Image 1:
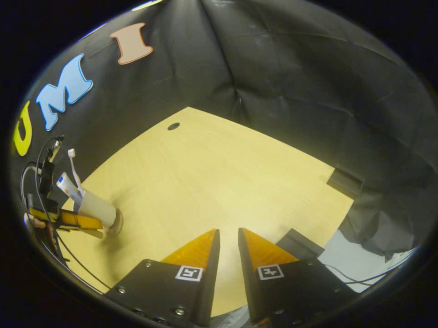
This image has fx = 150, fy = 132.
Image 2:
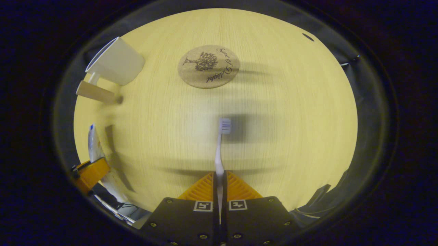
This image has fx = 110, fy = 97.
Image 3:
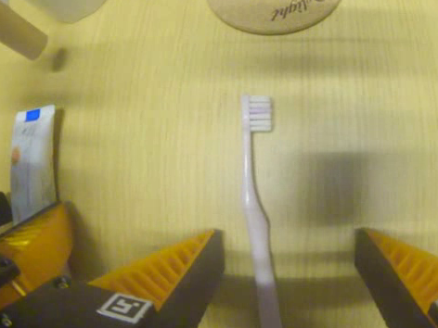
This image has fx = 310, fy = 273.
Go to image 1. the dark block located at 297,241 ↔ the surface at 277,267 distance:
14.4 cm
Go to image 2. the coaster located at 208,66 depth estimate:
15.2 cm
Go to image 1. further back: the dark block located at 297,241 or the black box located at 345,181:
The black box
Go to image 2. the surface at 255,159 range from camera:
16.5 cm
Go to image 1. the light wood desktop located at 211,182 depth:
32.2 cm
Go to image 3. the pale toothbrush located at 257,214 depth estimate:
17.0 cm
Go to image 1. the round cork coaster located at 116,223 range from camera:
28.7 cm
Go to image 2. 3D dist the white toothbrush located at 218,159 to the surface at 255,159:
5.8 cm
